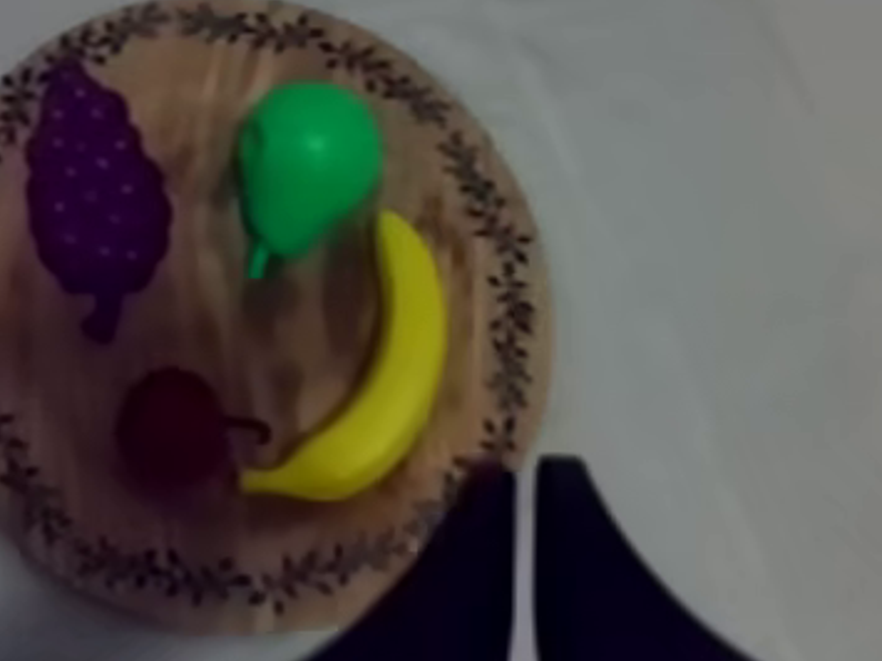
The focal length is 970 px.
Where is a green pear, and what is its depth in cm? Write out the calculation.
Location: (304, 160)
Endpoints: (309, 83), (309, 249)
Size in pixels = 249 - 83 = 166 px
Actual size ~ 7.5 cm
Distance = focal length * actual size / size in pixels = 970 * 7.5 / 166 = 43.8 cm
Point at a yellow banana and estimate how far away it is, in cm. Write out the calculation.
Location: (381, 373)
Endpoints: (308, 501), (434, 261)
Size in pixels = sqrt((434 - 308)**2 + (501 - 261)**2) = 271 px
Actual size ~ 12.1 cm
Distance = focal length * actual size / size in pixels = 970 * 12.1 / 271 = 43.3 cm
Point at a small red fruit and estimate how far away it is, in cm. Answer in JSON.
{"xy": [172, 423], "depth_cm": 35.6}
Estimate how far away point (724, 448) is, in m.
0.52
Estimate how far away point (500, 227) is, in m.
0.49
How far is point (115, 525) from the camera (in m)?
0.36
